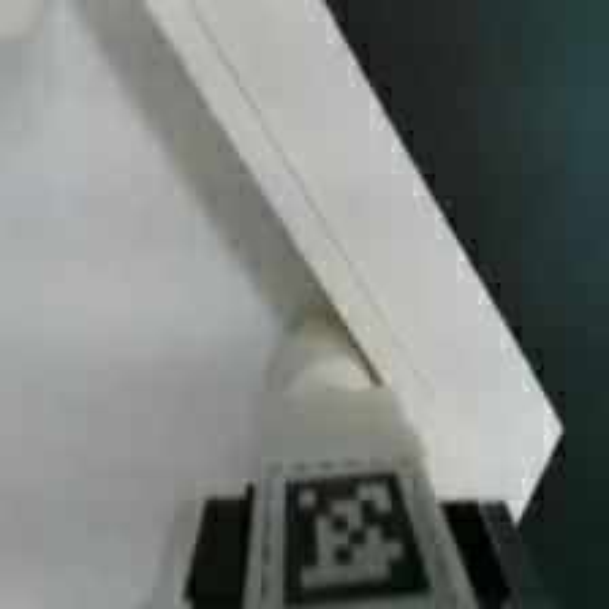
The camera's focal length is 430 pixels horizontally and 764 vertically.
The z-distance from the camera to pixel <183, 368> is 13 cm.
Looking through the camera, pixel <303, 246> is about 11 cm away.
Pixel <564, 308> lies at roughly 15 cm from the camera.
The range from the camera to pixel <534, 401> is 12 cm.
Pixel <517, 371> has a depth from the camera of 12 cm.
